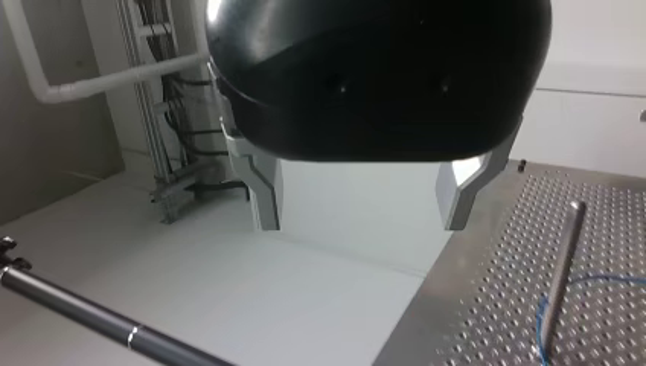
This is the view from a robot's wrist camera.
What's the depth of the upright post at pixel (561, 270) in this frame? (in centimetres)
37.6

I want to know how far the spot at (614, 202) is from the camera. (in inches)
26.8

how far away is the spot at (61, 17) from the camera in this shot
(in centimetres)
215.8

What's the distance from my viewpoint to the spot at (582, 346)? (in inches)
16.9

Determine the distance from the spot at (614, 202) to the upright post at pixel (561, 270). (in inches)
15.2

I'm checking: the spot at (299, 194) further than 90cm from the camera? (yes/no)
Yes.

